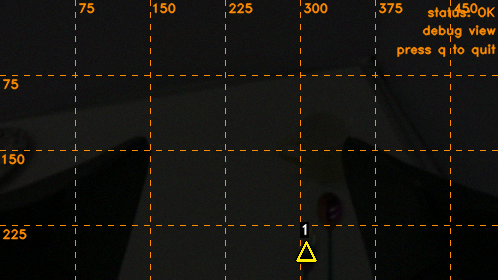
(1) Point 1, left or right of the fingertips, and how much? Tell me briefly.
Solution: The TCP must translate sideways to align with point 1, by 94 mm right.
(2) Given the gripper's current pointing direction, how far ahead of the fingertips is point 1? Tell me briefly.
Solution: The approach depth from the fingertips to point 1 is about 60 mm.
